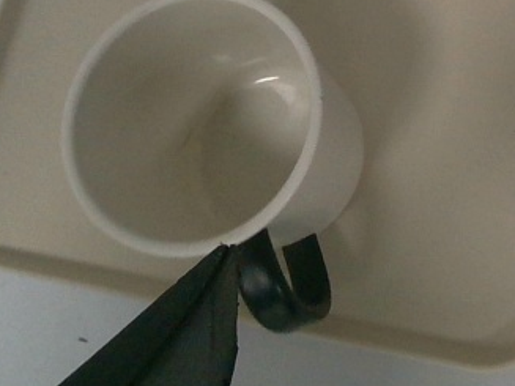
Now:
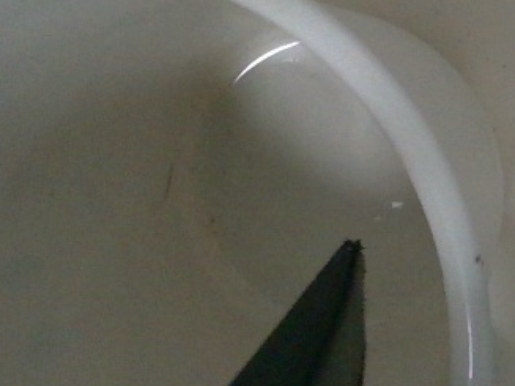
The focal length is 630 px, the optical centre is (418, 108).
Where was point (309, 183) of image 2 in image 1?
[263, 152]
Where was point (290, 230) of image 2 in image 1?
[246, 177]
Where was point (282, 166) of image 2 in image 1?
[250, 141]
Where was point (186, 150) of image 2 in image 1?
[199, 126]
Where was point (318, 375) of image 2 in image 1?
on the gripper
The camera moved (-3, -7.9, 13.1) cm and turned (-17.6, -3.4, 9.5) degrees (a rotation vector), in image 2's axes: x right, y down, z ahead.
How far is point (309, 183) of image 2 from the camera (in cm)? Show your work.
Same point in image 1: (263, 152)
Lens distortion: small
Corrected for the turn = (263, 152) rotated by (17.6, 3.4, -9.5) degrees = (293, -20)
Parallax in y = -20 - 183 = -203 px
Pixels from centre = -20 - 108 = -128 px
Depth = (focal length * move down - pixels from centre * move ahead) / parallax = (630 * (-7.9) - (-128) * 13.1) / (-203) = (-4977 - (-1676.8)) / (-203) = -3300.2 / (-203) = 16.3 cm
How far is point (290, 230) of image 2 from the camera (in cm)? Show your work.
Same point in image 1: (246, 177)
Lens distortion: small
Corrected for the turn = (246, 177) rotated by (17.6, 3.4, -9.5) degrees = (282, 7)
Parallax in y = 7 - 230 = -223 px
Pixels from centre = 7 - 108 = -101 px
Depth = (focal length * move down - pixels from centre * move ahead) / parallax = (630 * (-7.9) - (-101) * 13.1) / (-223) = (-4977 - (-1323.1)) / (-223) = -3653.9 / (-223) = 16.4 cm
